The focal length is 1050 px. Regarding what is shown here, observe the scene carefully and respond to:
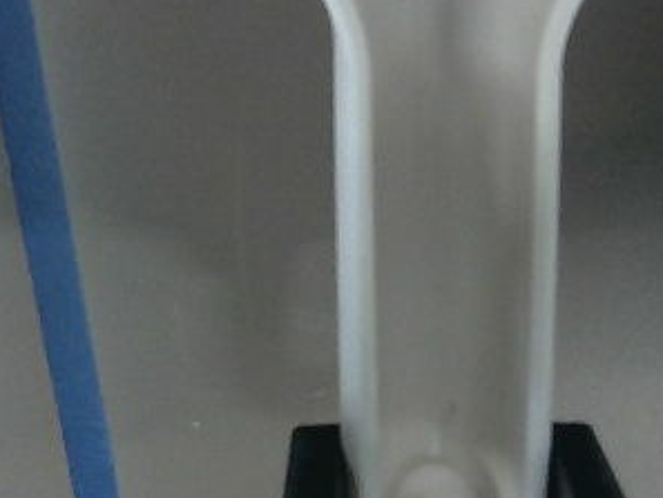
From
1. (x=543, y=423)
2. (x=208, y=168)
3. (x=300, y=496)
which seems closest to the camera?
(x=300, y=496)

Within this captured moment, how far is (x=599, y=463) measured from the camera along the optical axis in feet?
0.455

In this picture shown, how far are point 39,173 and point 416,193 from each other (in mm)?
86

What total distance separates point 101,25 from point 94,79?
0.41 inches

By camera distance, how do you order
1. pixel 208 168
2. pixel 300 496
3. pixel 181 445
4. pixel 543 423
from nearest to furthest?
pixel 300 496 < pixel 543 423 < pixel 208 168 < pixel 181 445

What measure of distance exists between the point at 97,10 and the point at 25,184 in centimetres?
3.8

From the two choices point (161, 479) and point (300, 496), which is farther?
point (161, 479)

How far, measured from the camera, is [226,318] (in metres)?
0.222

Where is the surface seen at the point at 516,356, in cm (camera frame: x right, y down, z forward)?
(2.8, 1.6, 15.7)

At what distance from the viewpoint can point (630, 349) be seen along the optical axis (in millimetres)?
229

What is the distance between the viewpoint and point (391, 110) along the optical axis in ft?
0.515

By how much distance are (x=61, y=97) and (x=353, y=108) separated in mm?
78

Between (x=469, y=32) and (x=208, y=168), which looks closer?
(x=469, y=32)

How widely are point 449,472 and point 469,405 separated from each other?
1.1cm

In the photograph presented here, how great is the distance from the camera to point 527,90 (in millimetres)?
150

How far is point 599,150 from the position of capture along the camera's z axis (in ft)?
0.694

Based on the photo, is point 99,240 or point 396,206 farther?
point 99,240

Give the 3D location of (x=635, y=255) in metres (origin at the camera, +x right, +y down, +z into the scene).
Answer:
(0.065, 0.001, 0.221)

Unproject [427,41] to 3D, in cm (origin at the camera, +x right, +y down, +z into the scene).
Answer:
(1.5, -3.2, 15.9)

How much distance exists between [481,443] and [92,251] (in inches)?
3.70

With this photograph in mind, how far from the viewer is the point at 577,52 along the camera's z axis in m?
0.204

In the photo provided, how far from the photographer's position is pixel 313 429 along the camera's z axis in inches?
5.96

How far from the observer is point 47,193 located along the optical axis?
211 millimetres
